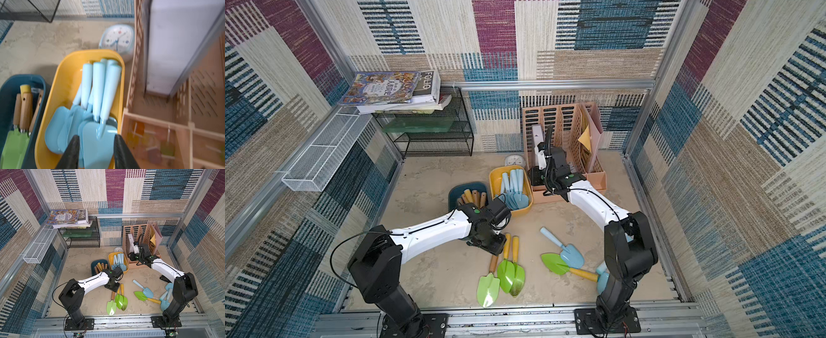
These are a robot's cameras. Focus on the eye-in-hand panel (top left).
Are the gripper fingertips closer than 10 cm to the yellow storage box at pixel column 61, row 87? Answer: No.
